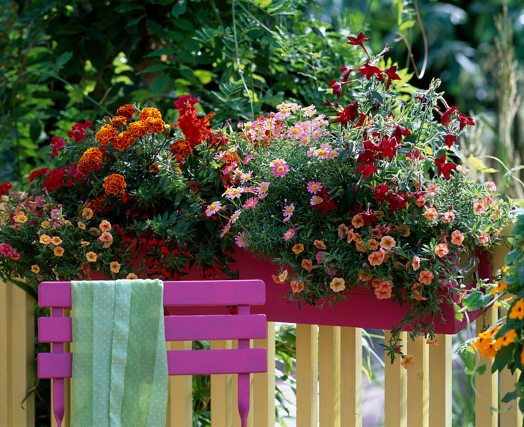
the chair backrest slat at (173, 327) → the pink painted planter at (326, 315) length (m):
0.30
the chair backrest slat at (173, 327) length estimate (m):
0.40
